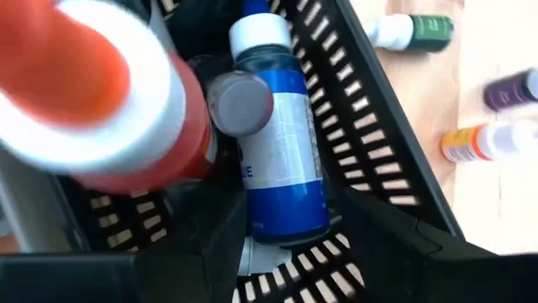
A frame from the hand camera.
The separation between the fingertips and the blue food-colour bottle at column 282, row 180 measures 1.2 cm.
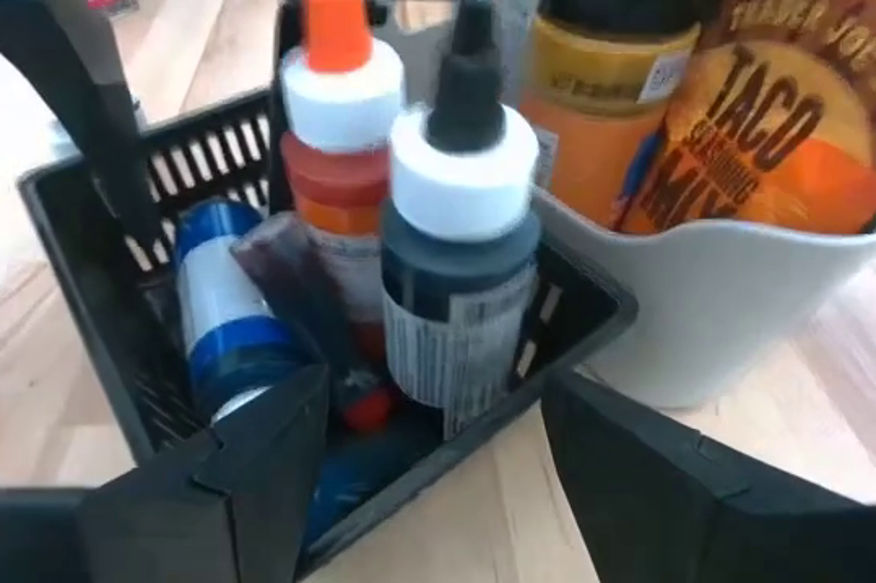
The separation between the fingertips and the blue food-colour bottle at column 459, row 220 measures 3.4 cm.
